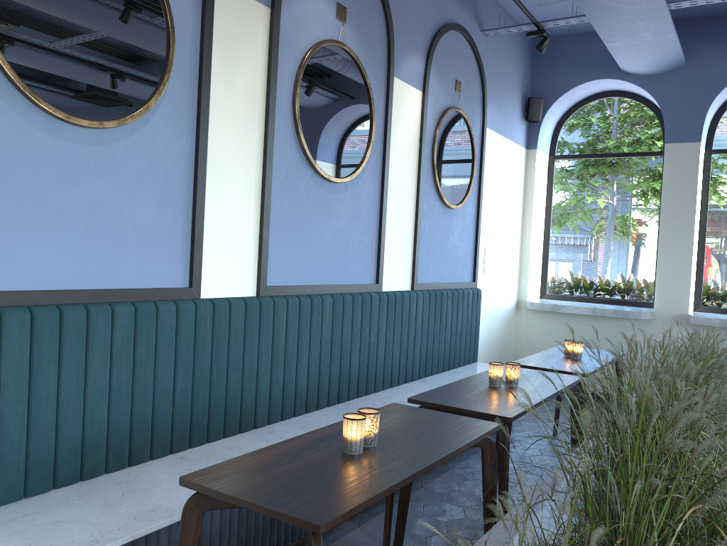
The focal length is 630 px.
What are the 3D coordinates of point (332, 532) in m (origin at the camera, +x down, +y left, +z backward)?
(1.31, 0.16, -3.18)

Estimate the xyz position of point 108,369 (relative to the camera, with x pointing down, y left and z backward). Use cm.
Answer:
(39, 103, -255)

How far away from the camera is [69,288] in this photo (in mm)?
2467

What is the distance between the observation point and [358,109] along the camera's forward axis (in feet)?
13.4

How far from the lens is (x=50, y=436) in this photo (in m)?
2.35

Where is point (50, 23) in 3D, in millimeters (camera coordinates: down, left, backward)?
(-920, 1156, -2322)

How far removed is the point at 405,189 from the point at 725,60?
3.70 m

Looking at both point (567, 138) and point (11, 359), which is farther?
point (567, 138)

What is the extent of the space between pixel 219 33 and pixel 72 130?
0.96 m

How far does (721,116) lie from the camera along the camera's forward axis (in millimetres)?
6460

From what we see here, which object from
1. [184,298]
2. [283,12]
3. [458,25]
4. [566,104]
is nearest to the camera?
[184,298]

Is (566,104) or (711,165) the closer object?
(711,165)

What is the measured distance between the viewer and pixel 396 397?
4270mm

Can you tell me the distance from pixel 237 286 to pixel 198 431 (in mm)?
746

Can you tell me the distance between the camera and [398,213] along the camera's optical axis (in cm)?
466

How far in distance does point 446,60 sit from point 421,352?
7.84ft

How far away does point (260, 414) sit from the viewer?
335 centimetres

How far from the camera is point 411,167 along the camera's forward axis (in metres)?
4.78

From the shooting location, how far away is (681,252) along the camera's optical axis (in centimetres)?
623

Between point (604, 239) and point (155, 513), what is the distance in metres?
6.08

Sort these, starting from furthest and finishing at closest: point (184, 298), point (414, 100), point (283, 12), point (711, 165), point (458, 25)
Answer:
point (711, 165) > point (458, 25) > point (414, 100) > point (283, 12) > point (184, 298)

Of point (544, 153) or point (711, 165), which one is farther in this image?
point (544, 153)

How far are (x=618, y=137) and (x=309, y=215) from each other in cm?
469
